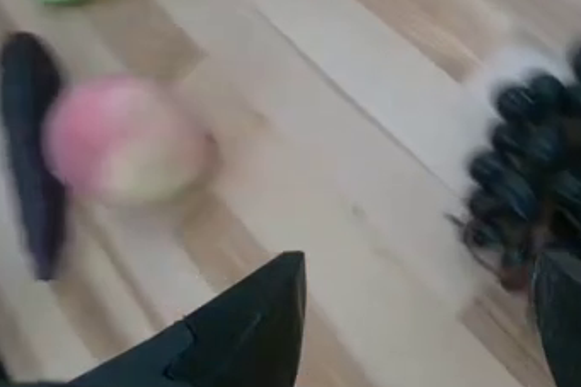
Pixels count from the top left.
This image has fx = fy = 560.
Determine the axial distance between the fingertips and the grapes.
[A] 26.1 cm
[B] 12.9 cm
Answer:
[B] 12.9 cm
The grapes, left or right of the fingertips, and how much?
[A] left by 7.1 cm
[B] right by 7.1 cm
Answer:
[B] right by 7.1 cm
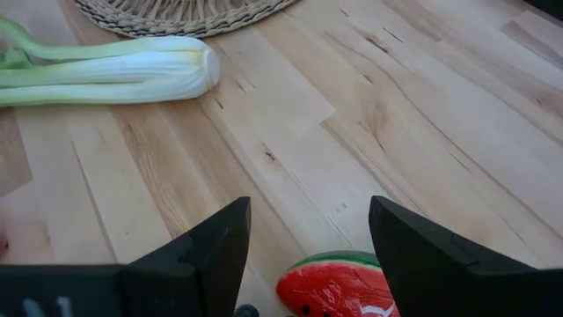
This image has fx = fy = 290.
Determine the axial distance between the fingertips and the watermelon slice at (339,286).
[A] 3.8 cm
[B] 6.6 cm
Answer:
[A] 3.8 cm
The watermelon slice at (339,286), left or right of the fingertips, and how much?
[A] right by 2.1 cm
[B] left by 2.1 cm
Answer:
[A] right by 2.1 cm
